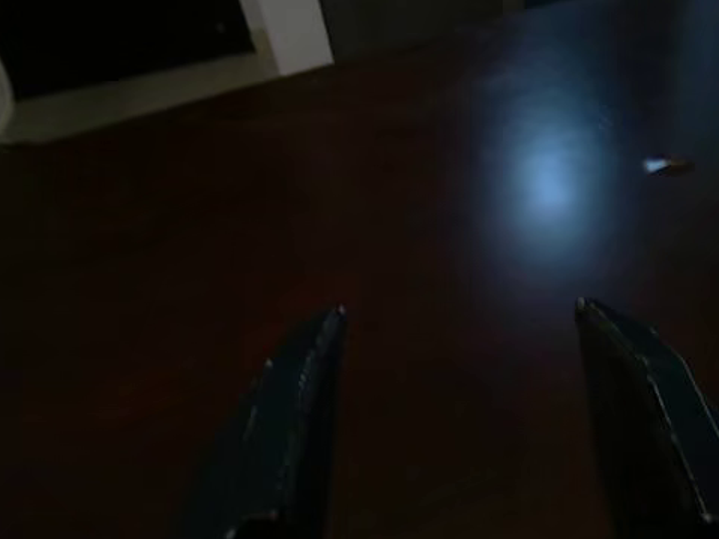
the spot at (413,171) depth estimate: 15.0 in
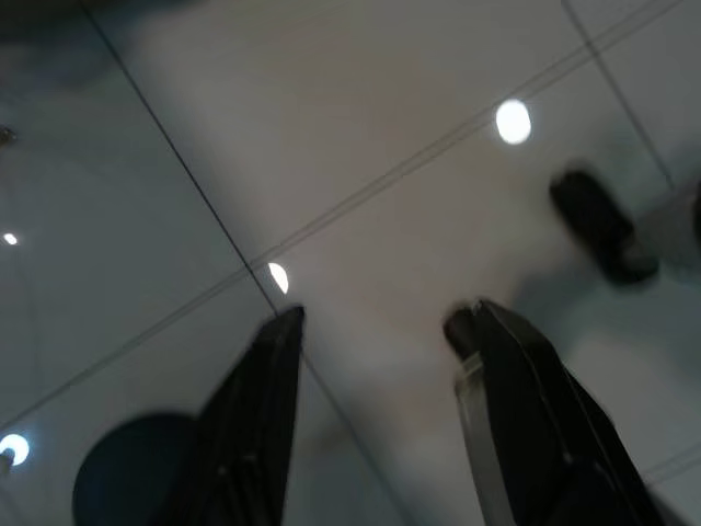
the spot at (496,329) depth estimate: 3.7 in
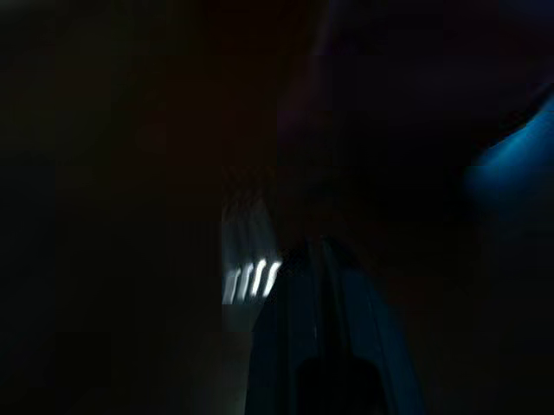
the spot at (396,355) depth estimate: 2.5 in
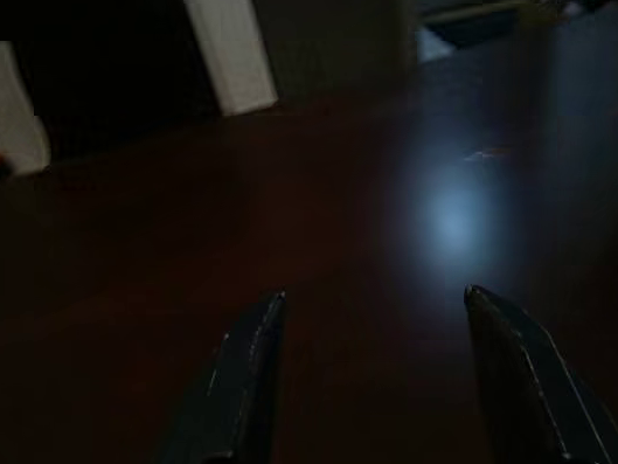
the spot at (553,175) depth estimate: 13.2 in
